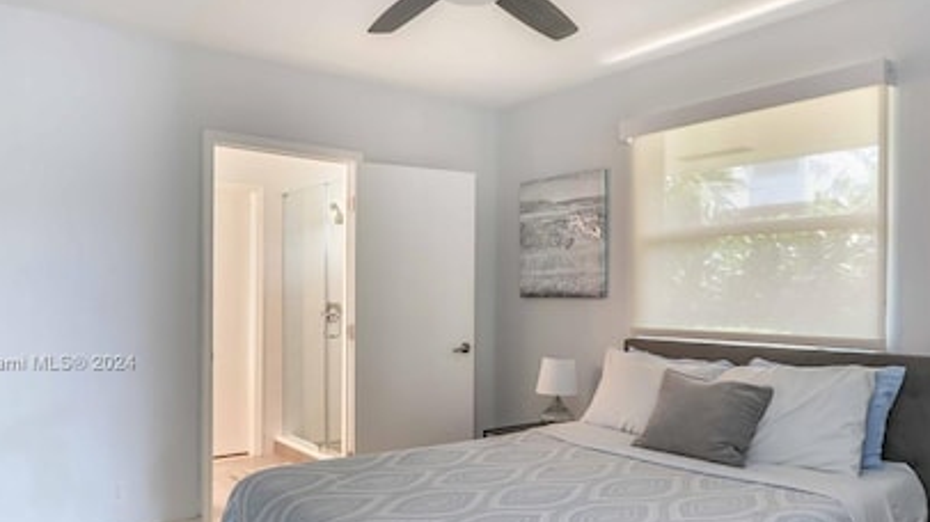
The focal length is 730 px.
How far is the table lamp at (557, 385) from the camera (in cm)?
430.5
